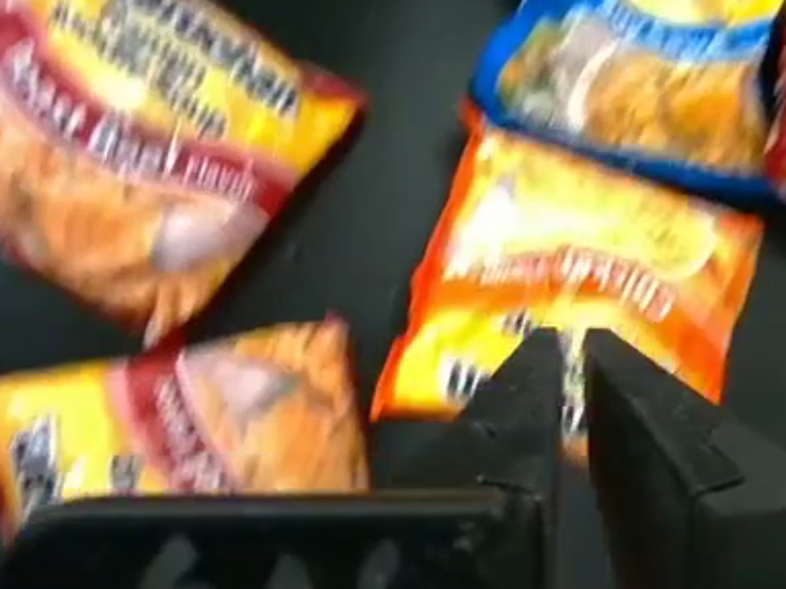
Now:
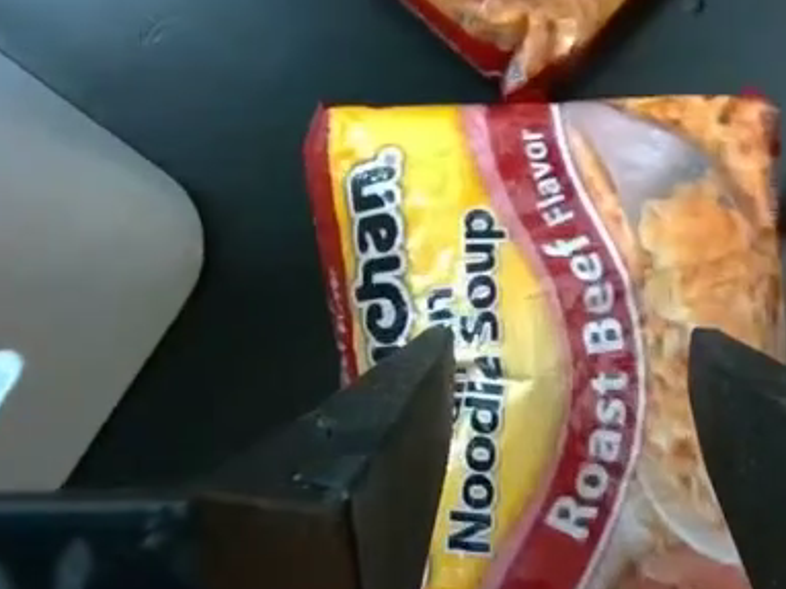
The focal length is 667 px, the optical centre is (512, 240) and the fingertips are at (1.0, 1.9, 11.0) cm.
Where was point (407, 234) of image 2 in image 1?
[62, 479]
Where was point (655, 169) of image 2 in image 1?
[257, 395]
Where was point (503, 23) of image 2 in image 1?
[136, 302]
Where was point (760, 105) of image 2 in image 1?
[335, 327]
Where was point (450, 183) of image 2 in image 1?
[97, 435]
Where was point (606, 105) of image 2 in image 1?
[219, 353]
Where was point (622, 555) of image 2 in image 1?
out of view
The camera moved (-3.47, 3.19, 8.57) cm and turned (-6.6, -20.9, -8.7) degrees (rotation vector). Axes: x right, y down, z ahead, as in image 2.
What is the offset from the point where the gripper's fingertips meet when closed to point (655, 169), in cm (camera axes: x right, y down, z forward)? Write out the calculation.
In image 1: (257, 395)
Lens distortion: small
Corrected for the turn = (257, 395) rotated by (6.6, 20.9, 8.7) degrees = (500, 288)
Parallax in x = 500 - 655 = -155 px
Pixels from centre = 500 - 512 = -12 px
Depth = (focal length * move right - pixels from centre * move ahead) / parallax = (667 * (-3.47) - (-12) * 8.57) / (-155) = (-2314.49 - (-102.84)) / (-155) = -2211.65 / (-155) = 14.3 cm
Right of the camera = (x - centre x) * depth / focal length = (655 - 512) * 14.3 / 667 = 3.1 cm
Down from the camera = (y - centre y) * depth / focal length = (169 - 240) * 14.3 / 667 = -1.5 cm
From the fingertips = (right, down, depth) - fingertips = (3.1, -1.5, 14.3) - (1.0, 1.9, 11.0) = (2.1, -3.4, 3.3) cm
Between the fingers? no
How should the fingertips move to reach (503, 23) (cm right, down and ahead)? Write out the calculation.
In image 1: (136, 302)
Lens distortion: small
Corrected for the turn = (136, 302) rotated by (6.6, 20.9, 8.7) degrees = (413, 188)
Parallax in y = 188 - 23 = 165 px
Pixels from centre = 188 - 240 = -52 px
Depth = (focal length * move down - pixels from centre * move ahead) / parallax = (667 * 3.19 - (-52) * 8.57) / 165 = (2127.73 - (-445.64)) / 165 = 2573.37 / 165 = 15.6 cm
Right of the camera = (x - centre x) * depth / focal length = (503 - 512) * 15.6 / 667 = -0.2 cm
Down from the camera = (y - centre y) * depth / focal length = (23 - 240) * 15.6 / 667 = -5.1 cm
From the fingertips = (right, down, depth) - fingertips = (-0.2, -5.1, 15.6) - (1.0, 1.9, 11.0) = (-1.2, -7.0, 4.6) cm
Between the fingers? no
